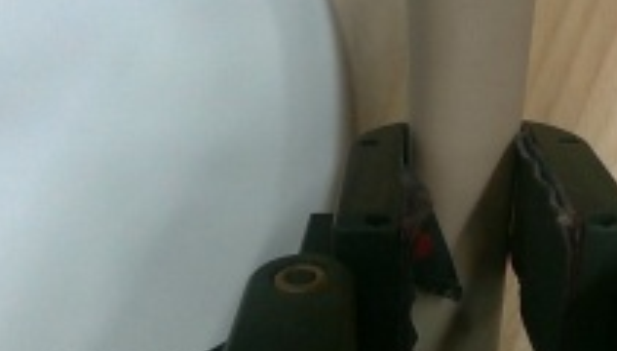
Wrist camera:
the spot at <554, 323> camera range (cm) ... 8
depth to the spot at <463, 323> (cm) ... 9
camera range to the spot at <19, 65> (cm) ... 16
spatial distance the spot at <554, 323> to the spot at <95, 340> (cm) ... 11
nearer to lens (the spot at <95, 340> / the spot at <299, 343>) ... spot at <299, 343>
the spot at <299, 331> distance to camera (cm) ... 7
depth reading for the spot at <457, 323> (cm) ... 9
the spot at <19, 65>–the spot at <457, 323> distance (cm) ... 12
